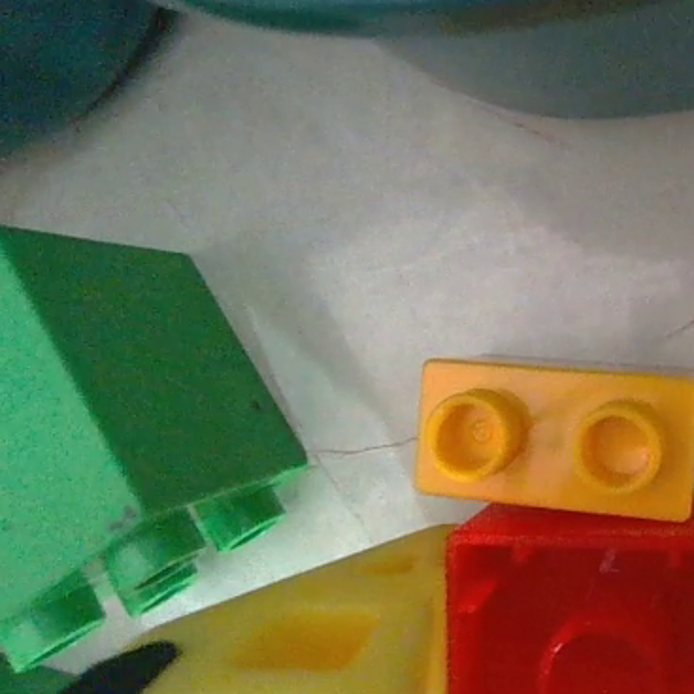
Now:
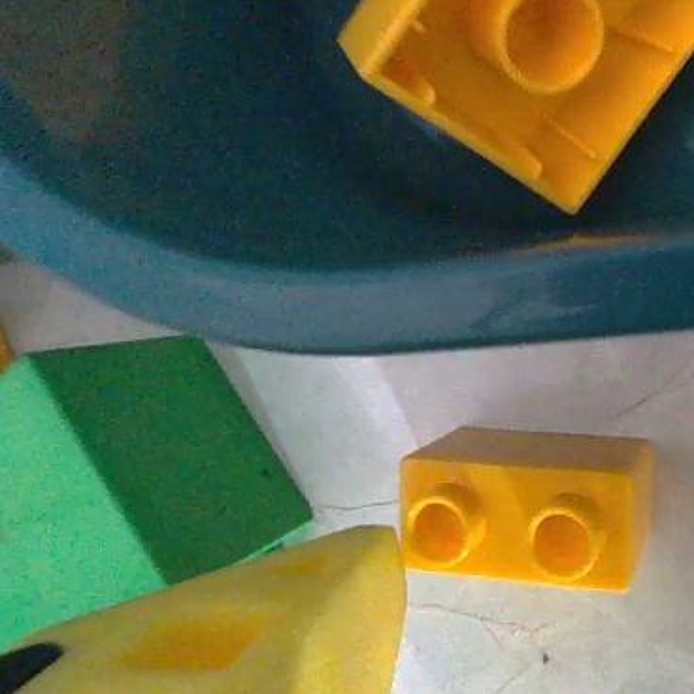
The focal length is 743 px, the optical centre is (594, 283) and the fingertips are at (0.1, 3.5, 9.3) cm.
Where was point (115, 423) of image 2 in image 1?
[86, 314]
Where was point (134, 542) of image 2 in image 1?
[109, 457]
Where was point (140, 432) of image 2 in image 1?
[115, 332]
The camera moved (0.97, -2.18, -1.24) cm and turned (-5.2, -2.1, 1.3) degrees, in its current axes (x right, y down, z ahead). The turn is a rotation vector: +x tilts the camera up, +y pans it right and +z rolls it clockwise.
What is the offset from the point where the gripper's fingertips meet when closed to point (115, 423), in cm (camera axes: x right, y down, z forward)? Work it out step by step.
In image 1: (86, 314)
Lens distortion: small
Without the rotation = (86, 314) rotated by (5.2, 2.1, -1.3) degrees = (125, 258)
Parallax in y = 258 - 423 = -165 px
Pixels from centre = 258 - 283 = -25 px
Depth = (focal length · move down - pixels from centre · move ahead) / parallax = (743 · (-2.18) - (-25) · (-1.24)) / (-165) = (-1619.74 - 31) / (-165) = -1650.74 / (-165) = 10.0 cm
Right of the camera = (x - centre x) · depth / focal length = (115 - 594) · 10.0 / 743 = -6.4 cm
Down from the camera = (y - centre y) · depth / focal length = (423 - 283) · 10.0 / 743 = 1.9 cm
From the fingertips = (right, down, depth) - fingertips = (-6.4, 1.9, 10.0) - (0.1, 3.5, 9.3) = (-6.5, -1.6, 0.7) cm
Between the fingers? no
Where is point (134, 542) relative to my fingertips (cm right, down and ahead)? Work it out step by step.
In image 1: (109, 457)
Lens distortion: small
Without the rotation = (109, 457) rotated by (5.2, 2.1, -1.3) degrees = (158, 394)
Parallax in y = 394 - 542 = -148 px
Pixels from centre = 394 - 283 = 111 px
Depth = (focal length · move down - pixels from centre · move ahead) / parallax = (743 · (-2.18) - 111 · (-1.24)) / (-148) = (-1619.74 - (-137.64)) / (-148) = -1482.1 / (-148) = 10.0 cm
Right of the camera = (x - centre x) · depth / focal length = (134 - 594) · 10.0 / 743 = -6.2 cm
Down from the camera = (y - centre y) · depth / focal length = (542 - 283) · 10.0 / 743 = 3.5 cm
From the fingertips = (right, down, depth) - fingertips = (-6.2, 3.5, 10.0) - (0.1, 3.5, 9.3) = (-6.3, 0.0, 0.7) cm
Between the fingers? no
